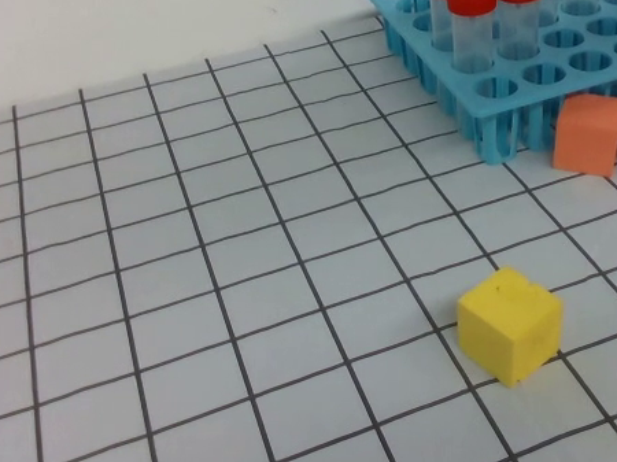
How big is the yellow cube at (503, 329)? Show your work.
Actual size ≈ 5.1 cm
Endpoints: (467, 357), (550, 293)
Size in the image = √((550 − 467)² + (357 − 293)²) = 105 px
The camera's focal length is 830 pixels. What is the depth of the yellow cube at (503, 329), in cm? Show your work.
Depth = focal length × actual size / size in the image = 830 × 5.1 / 105 = 40.3 cm
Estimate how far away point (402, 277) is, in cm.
45.2
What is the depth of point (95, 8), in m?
0.61
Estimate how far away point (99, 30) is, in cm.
62.0
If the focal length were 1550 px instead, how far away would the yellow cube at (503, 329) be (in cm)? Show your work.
Depth = focal length × actual size / size in the image = 1550 × 5.1 / 105 = 75.3 cm
